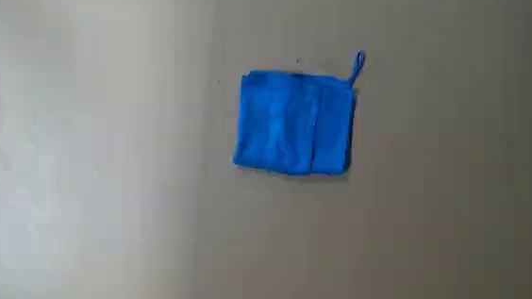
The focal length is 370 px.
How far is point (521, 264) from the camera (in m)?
0.60
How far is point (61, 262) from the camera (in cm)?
61.5
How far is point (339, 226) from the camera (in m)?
0.59
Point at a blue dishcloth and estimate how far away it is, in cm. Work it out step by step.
Location: (295, 117)
Edges: (239, 103), (352, 115)
Span in pixels = √((352 − 239)² + (115 − 103)²) = 114 px
Real span ≈ 17.3 cm
Depth = focal length × real span / span in pixels = 370 × 17.3 / 114 = 56.1 cm
